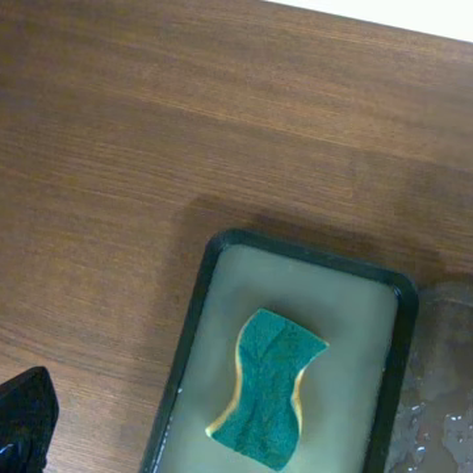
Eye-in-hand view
1. how far is the hand from the green sponge at the finger tips
A. 71cm B. 45cm C. 28cm
C. 28cm
